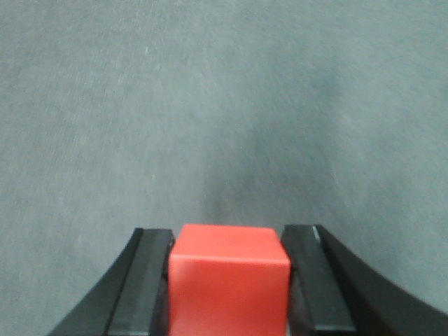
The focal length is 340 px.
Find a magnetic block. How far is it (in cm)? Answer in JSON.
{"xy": [229, 271], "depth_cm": 9.5}
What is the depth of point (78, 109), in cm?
26.5
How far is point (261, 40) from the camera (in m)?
0.287
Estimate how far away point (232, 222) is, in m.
0.248
